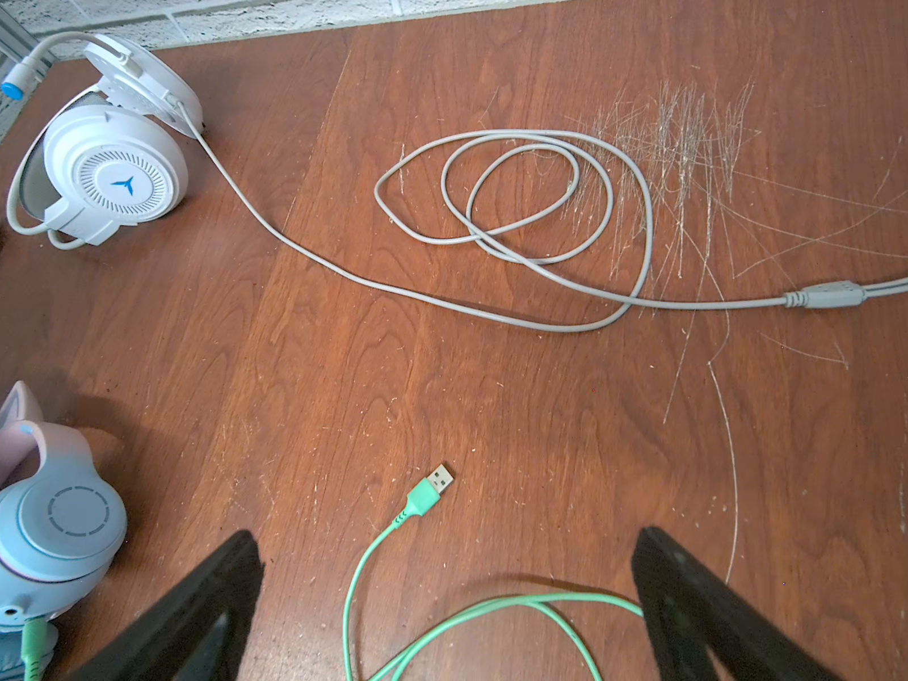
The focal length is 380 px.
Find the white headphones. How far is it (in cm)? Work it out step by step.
Location: (102, 178)
Opposite edges: (82, 244), (138, 45)
Apparent size = √((138 - 82)² + (244 - 45)²) = 207 px
Real size ≈ 18.0 cm
Depth = focal length · real size / apparent size = 380 · 18.0 / 207 = 33.0 cm
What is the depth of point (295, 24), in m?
0.47
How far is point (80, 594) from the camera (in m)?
0.24
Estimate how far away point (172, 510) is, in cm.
28.0
